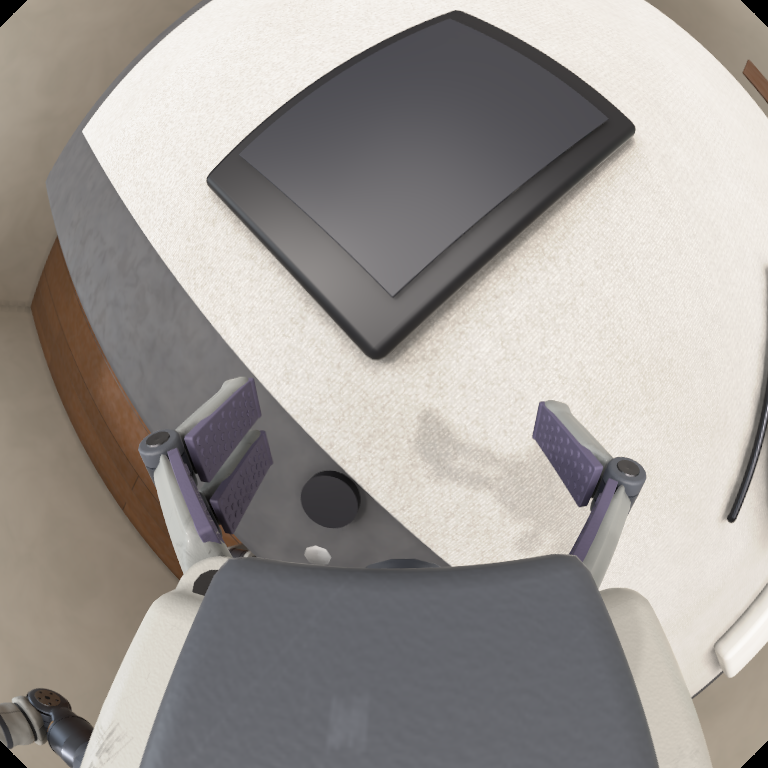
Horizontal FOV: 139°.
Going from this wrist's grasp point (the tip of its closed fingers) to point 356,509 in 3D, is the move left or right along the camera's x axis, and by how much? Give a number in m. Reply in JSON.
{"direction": "left", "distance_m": 0.034}

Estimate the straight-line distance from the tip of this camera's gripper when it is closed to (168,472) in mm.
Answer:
90

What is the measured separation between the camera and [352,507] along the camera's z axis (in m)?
0.294

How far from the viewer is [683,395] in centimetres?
24.1

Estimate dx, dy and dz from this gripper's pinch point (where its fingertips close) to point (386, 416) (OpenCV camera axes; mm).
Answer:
(-4, 13, 155)

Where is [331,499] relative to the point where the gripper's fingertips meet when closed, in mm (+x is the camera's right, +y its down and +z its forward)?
(-59, 98, 165)

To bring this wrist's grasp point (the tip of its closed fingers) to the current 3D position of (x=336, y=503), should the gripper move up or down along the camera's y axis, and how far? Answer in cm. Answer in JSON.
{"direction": "down", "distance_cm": 10.2}

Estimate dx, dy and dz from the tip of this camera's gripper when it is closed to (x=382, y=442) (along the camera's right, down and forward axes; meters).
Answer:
(-0.008, 0.038, 0.158)

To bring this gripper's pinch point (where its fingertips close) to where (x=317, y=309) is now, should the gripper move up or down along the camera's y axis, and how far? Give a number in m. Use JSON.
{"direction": "up", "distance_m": 0.086}

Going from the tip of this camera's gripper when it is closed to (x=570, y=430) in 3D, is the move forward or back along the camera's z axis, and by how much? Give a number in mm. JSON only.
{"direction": "back", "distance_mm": 30}

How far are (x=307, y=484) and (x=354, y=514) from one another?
2.19 inches

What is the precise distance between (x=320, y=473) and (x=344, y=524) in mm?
58

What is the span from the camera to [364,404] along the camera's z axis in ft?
0.945

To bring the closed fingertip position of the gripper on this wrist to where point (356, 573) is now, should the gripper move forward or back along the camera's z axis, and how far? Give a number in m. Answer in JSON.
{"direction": "back", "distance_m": 0.111}

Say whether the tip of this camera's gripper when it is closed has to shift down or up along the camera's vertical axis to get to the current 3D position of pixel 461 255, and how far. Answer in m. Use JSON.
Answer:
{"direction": "up", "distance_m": 0.122}

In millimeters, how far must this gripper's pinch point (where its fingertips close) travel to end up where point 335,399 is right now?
168

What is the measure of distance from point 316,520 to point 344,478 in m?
0.057

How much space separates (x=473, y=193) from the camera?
22.7 centimetres

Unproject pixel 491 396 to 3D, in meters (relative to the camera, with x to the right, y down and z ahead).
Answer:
(0.096, 0.011, 0.272)

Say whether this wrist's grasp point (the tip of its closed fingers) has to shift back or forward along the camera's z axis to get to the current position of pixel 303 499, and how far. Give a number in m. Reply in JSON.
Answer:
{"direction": "forward", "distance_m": 0.169}
